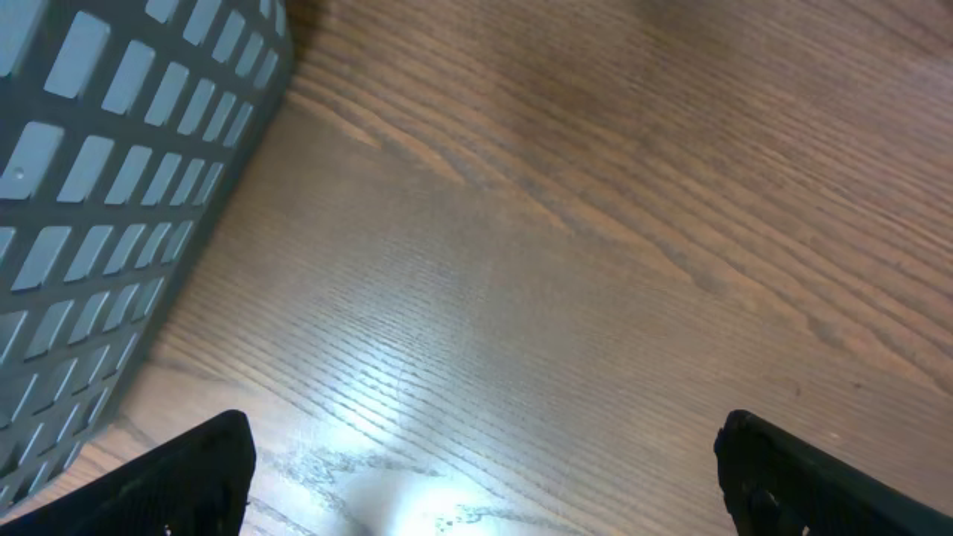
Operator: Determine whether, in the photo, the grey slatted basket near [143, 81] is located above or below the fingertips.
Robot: above
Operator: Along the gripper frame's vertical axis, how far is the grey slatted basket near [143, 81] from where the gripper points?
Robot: up by 5.7cm
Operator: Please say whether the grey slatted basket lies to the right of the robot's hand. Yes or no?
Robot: no
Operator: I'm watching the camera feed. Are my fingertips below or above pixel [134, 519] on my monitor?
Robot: above
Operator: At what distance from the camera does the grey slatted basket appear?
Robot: 17.6cm
